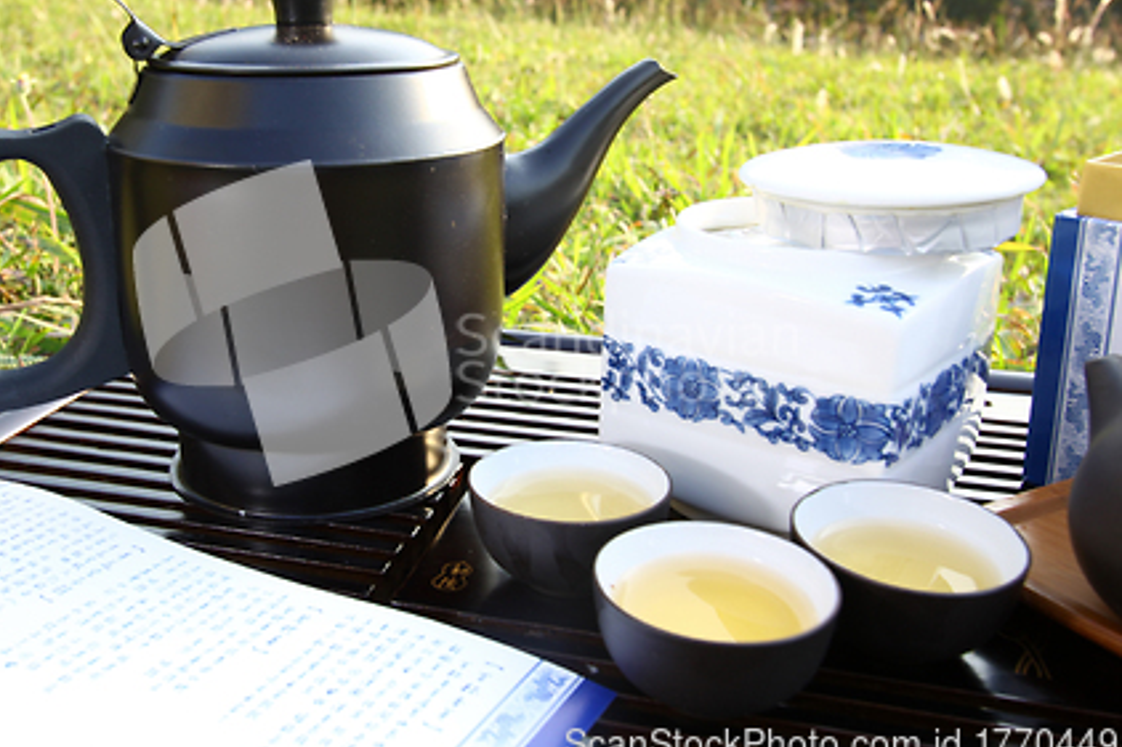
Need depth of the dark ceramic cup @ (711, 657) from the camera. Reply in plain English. Close to 34 centimetres.
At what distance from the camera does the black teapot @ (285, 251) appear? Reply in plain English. 41 centimetres.
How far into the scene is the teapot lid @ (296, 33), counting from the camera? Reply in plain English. Its depth is about 44 centimetres.
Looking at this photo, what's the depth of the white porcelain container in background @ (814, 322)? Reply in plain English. 41 centimetres or so.
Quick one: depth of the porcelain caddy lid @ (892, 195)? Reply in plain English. Roughly 41 centimetres.
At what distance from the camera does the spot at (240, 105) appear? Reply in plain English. About 42 centimetres from the camera.
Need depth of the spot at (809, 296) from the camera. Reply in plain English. Maybe 41 centimetres.
